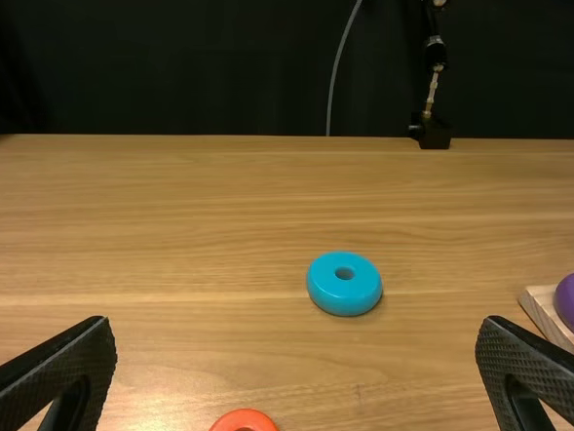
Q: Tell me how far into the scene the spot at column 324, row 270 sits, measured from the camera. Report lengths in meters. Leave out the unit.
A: 0.314
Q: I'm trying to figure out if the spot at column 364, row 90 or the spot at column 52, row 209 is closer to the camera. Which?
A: spot at column 52, row 209
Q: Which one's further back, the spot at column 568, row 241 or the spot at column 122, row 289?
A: spot at column 568, row 241
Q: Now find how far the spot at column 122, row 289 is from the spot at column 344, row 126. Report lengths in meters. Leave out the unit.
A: 0.480
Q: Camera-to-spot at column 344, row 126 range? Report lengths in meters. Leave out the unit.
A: 0.671
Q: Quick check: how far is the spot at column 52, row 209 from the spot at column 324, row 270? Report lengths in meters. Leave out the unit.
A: 0.306
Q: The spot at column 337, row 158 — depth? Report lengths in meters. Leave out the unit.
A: 0.545
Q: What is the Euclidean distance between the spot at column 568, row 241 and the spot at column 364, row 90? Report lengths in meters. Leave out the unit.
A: 0.381
